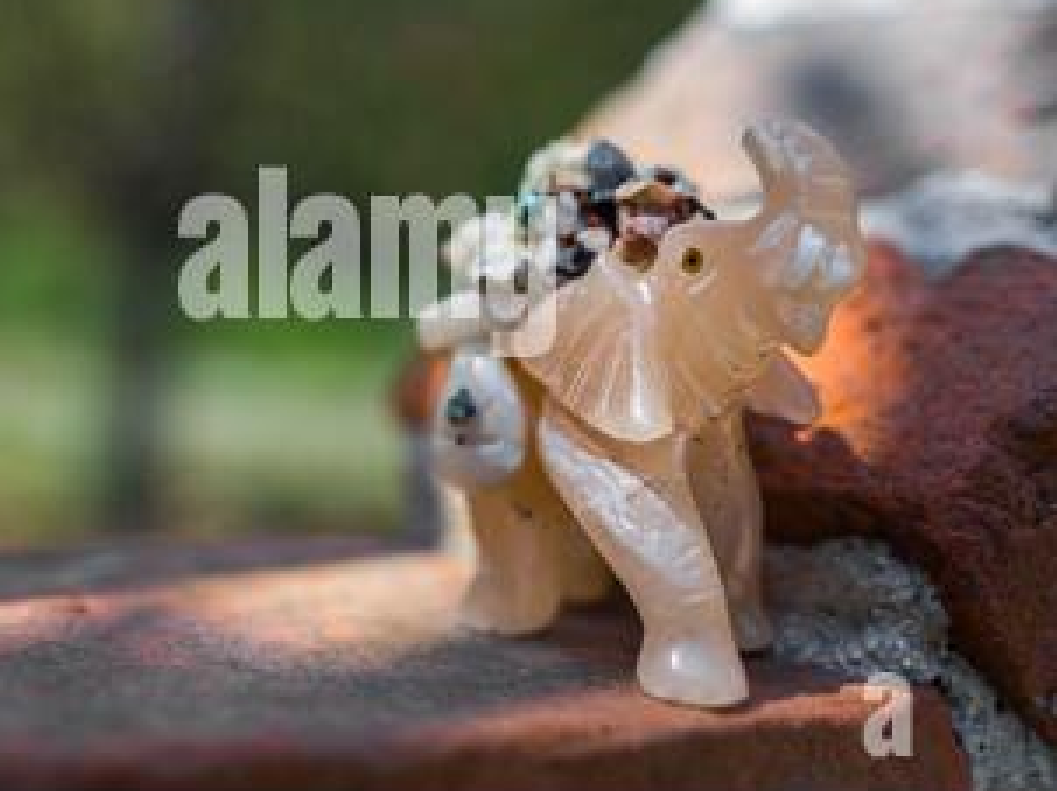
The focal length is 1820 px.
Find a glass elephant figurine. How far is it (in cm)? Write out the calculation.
Position in the image: (638, 390)
Endpoints: (638, 677), (750, 131)
Span in pixels = sqrt((750 - 638)**2 + (677 - 131)**2) = 557 px
True span ~ 5.8 cm
Depth = focal length * true span / span in pixels = 1820 * 5.8 / 557 = 19.0 cm
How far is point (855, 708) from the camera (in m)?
0.179
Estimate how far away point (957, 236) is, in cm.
21.1
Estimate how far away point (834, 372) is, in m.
0.206
